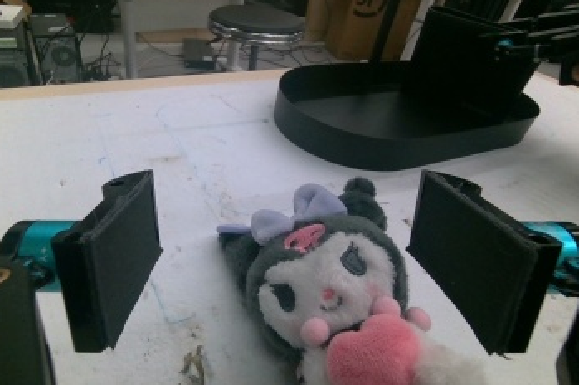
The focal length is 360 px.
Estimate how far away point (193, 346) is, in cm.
16.1
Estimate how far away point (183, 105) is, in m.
0.343
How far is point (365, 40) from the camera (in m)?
2.475
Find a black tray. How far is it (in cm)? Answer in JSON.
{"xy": [347, 115], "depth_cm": 36.6}
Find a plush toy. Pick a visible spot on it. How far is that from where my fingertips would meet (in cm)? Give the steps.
Where the fingertips would meet: pixel (284, 213), depth ≈ 11.4 cm
Plush toy: pixel (316, 261), depth ≈ 14.0 cm
Ahead = object depth - fingertip depth = 14.0 - 11.4 = 2.6 cm
Right of the fingertips ≈ 1.4 cm
Down from the fingertips ≈ 2.1 cm
Straight-line distance = sqrt(ahead^2 + right^2 + down^2) = sqrt(2.6^2 + 1.4^2 + 2.1^2) = 3.6 cm
